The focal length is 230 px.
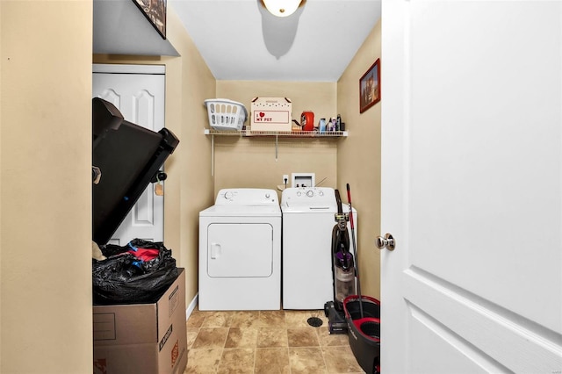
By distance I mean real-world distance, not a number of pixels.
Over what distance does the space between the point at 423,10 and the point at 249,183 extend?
8.10ft

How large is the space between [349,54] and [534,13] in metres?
2.13

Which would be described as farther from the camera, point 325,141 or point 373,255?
point 325,141

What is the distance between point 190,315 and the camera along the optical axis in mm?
2055

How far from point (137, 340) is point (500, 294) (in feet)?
4.69

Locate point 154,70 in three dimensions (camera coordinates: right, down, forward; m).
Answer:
(-1.05, -0.96, 1.89)

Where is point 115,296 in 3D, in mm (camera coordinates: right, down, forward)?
(-805, 532, 1108)

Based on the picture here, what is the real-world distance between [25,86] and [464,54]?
1.12m

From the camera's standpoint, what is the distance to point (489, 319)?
568 mm

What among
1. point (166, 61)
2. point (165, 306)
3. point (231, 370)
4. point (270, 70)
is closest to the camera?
point (165, 306)

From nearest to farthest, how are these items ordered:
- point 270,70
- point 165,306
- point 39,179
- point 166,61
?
point 39,179 → point 165,306 → point 166,61 → point 270,70

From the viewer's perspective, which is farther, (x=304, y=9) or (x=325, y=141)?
(x=325, y=141)

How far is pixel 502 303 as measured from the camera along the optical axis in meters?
0.54

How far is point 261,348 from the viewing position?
167cm

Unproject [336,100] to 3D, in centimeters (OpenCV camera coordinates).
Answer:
(73, -114, 300)

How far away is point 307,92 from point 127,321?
289 centimetres

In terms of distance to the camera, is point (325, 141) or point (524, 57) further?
point (325, 141)

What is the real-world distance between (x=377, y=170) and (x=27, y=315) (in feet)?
6.44

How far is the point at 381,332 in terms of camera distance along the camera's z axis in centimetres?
104

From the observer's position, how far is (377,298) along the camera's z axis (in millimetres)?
1911

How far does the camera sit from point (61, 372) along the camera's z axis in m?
0.66

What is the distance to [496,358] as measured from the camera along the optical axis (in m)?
0.55

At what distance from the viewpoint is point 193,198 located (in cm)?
222
